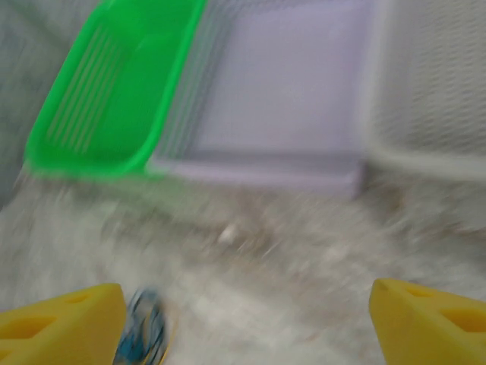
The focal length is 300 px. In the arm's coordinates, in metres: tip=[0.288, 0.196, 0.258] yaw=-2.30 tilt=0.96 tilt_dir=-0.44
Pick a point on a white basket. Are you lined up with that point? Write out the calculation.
White basket: at (424, 91)
Going straight down, the gripper lands at: (341, 316)
Gap right in the image ~ 0.134 m
Gap up in the image ~ 0.235 m
Image right, in the arm's axes = (cos(yaw), sin(yaw)) = (cos(-2.30), sin(-2.30)) = (-0.666, -0.746)
Image up, in the arm's axes = (-sin(yaw), cos(yaw)) = (0.746, -0.666)
Move = gap right * image right + gap up * image up = 0.134 * (-0.666, -0.746) + 0.235 * (0.746, -0.666) = (0.086, -0.256) m
New position = tip + move = (0.288, 0.196) + (0.086, -0.256) = (0.374, -0.060) m
Length of the move = sqrt(0.086**2 + (-0.256)**2) = 0.270 m
Lined up (within 0.02 m)? 0.270 >= 0.02, so no
